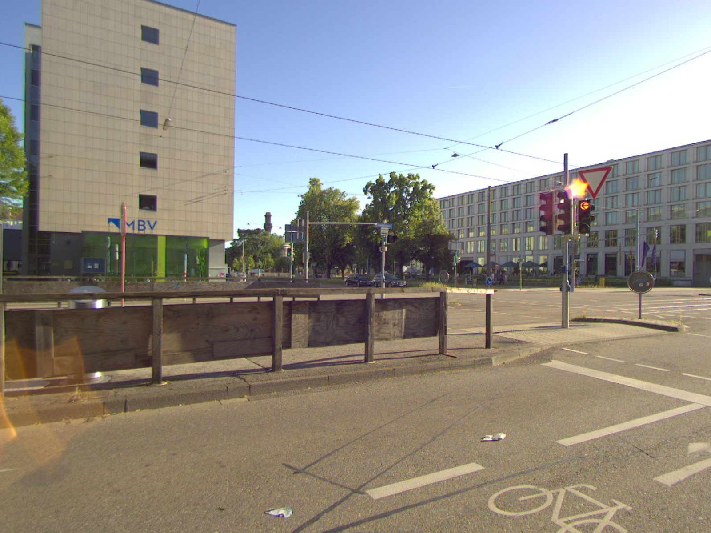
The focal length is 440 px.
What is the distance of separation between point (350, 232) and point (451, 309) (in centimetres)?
6045

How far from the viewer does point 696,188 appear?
71.1 m

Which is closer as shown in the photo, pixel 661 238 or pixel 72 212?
pixel 72 212

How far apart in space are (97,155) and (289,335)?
35.7 meters

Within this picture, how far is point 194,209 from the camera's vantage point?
38.0 metres

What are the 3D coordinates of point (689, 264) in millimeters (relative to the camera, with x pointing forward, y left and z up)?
(71644, -55858, 229)

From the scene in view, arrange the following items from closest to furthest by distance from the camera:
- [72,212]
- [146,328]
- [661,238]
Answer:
[146,328] < [72,212] < [661,238]

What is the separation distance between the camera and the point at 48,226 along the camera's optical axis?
33.0 meters

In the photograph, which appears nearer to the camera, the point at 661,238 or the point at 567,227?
the point at 567,227

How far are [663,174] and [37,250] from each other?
91.8 meters

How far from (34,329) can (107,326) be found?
2.10 feet

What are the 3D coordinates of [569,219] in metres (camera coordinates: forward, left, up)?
(11.42, -5.65, 1.20)

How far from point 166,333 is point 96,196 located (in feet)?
114

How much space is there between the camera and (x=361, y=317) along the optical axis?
21.4 ft

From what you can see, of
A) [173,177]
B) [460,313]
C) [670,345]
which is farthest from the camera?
[173,177]

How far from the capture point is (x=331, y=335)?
246 inches

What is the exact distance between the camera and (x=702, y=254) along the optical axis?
73.9 m

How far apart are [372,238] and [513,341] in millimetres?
61036

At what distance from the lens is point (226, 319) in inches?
218

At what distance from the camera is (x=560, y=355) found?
762 cm

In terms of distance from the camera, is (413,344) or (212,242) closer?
(413,344)

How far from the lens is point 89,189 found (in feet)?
112

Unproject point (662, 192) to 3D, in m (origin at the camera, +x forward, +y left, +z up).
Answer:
(75.11, -53.70, 12.40)
